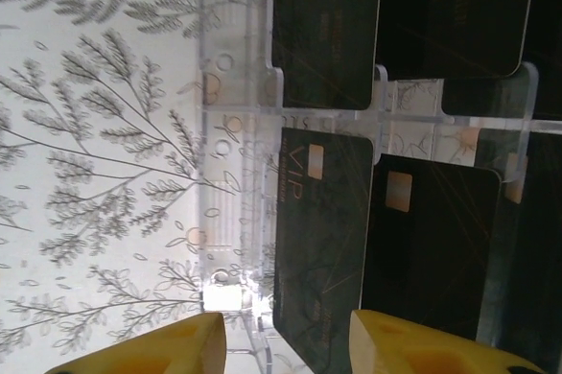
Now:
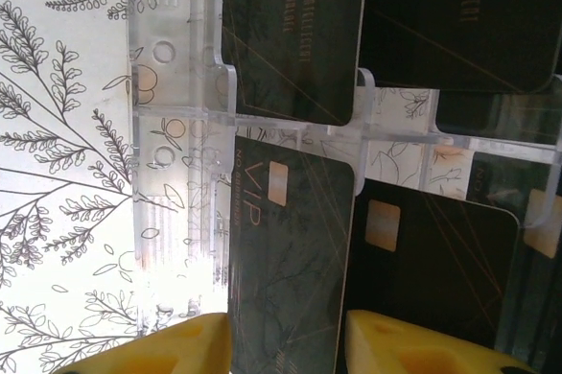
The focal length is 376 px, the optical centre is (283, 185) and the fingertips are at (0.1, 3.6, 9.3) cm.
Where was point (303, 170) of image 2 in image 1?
[335, 148]
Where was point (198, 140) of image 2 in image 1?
[251, 134]
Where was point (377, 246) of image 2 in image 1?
[394, 209]
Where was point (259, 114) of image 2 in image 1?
[301, 106]
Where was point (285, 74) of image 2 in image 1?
[321, 73]
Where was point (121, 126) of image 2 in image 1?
[191, 122]
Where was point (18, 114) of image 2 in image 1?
[115, 115]
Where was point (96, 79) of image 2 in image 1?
[173, 85]
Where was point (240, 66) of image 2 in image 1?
[286, 71]
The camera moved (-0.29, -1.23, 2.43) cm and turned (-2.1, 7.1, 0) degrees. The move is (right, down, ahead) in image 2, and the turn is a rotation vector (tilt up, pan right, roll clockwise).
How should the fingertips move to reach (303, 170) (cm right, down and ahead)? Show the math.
Match in image 1: (335, 148)
Lens distortion: small
With the camera's turn undone = (335, 148) rotated by (2.1, -7.1, 0) degrees = (288, 134)
Shift in y = 134 - 170 = -36 px
Pixels from centre = 134 - 185 = -51 px
Depth = (focal length * move down - pixels from centre * move ahead) / shift = (376 * (-1.23) - (-51) * 2.43) / (-36) = (-462.48 - (-123.93)) / (-36) = -338.55 / (-36) = 9.4 cm
Right of the camera = (x - centre x) * depth / focal length = (303 - 283) * 9.4 / 376 = 0.5 cm
Down from the camera = (y - centre y) * depth / focal length = (170 - 185) * 9.4 / 376 = -0.4 cm
Offset = (right, down, depth) - fingertips = (0.5, -0.4, 9.4) - (0.1, 3.6, 9.3) = (0.4, -4.0, 0.1) cm
If I closed now, would that point be between the fingertips? no
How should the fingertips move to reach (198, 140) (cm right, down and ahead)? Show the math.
Match in image 1: (251, 134)
Lens distortion: small
With the camera's turn undone = (251, 134) rotated by (2.1, -7.1, 0) degrees = (203, 119)
Shift in y = 119 - 140 = -21 px
Pixels from centre = 119 - 185 = -66 px
Depth = (focal length * move down - pixels from centre * move ahead) / shift = (376 * (-1.23) - (-66) * 2.43) / (-21) = (-462.48 - (-160.38)) / (-21) = -302.1 / (-21) = 14.4 cm
Right of the camera = (x - centre x) * depth / focal length = (198 - 283) * 14.4 / 376 = -3.3 cm
Down from the camera = (y - centre y) * depth / focal length = (140 - 185) * 14.4 / 376 = -1.7 cm
Offset = (right, down, depth) - fingertips = (-3.3, -1.7, 14.4) - (0.1, 3.6, 9.3) = (-3.4, -5.3, 5.1) cm
If I closed now, would that point be between the fingertips? no
